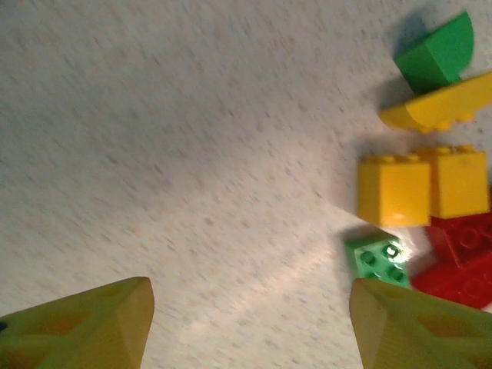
In the frame, is the small green lego seen at 374,255 right or left of the jaws?
right

Right or left — which way should the gripper go to line up with the yellow brick seen at 393,184?
right

If the gripper stays put, must the yellow-orange plastic brick seen at 431,111 move to the right to align with it? Reply YES or NO.
NO

